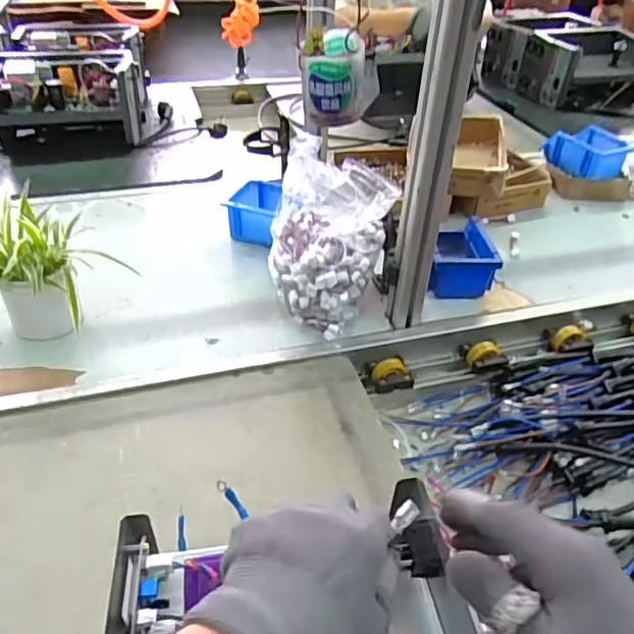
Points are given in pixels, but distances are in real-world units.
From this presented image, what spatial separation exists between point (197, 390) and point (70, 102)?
2.578ft

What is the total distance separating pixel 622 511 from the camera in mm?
669

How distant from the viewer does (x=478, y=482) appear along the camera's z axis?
27.99 inches

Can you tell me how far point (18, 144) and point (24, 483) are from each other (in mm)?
836

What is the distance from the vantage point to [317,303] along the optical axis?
760 mm

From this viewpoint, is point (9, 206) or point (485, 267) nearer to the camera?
point (9, 206)

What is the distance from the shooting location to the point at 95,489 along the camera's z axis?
60.5 centimetres

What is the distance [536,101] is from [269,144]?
0.872 m

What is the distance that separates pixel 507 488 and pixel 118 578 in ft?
1.645

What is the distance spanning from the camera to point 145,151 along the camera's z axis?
4.135 feet

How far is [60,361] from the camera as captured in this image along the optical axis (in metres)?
0.748

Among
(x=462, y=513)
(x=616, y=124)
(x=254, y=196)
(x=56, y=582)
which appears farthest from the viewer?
(x=616, y=124)

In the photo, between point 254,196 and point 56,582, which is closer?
point 56,582

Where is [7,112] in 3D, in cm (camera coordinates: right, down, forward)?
(-60.5, -40.0, 112.3)

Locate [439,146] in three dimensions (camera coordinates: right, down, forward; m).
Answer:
(0.139, -0.193, 0.649)

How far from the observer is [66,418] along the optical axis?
67.2cm

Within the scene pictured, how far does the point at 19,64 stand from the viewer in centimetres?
115.8

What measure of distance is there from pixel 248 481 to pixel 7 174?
2.834 feet

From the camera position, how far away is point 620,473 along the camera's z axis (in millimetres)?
712

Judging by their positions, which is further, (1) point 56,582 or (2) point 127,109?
(2) point 127,109

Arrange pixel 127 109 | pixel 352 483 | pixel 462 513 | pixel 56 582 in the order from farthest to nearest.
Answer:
pixel 127 109, pixel 352 483, pixel 56 582, pixel 462 513

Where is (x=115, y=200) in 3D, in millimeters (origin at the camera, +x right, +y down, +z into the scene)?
(-375, -217, 1069)

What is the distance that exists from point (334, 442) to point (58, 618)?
1.044 ft
